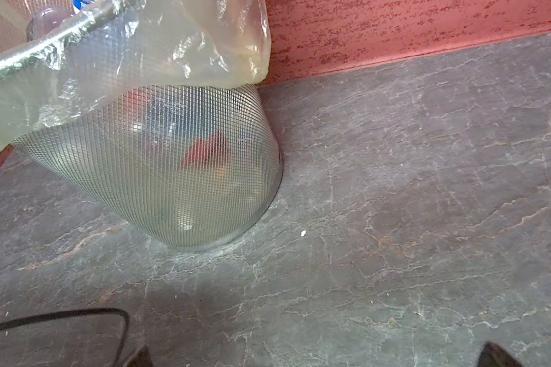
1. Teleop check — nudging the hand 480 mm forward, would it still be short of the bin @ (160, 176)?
No.
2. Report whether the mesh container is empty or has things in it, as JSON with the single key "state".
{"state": "has things in it"}
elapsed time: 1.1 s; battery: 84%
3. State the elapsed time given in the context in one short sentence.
The elapsed time is 1.1 s.
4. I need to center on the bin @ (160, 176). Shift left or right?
Left.
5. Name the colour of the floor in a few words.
Grey with pale veins
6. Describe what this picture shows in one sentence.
A mesh waste bin with a translucent plastic liner stands on a grey, veined floor near a red wall, with a dark cable at the lower left.
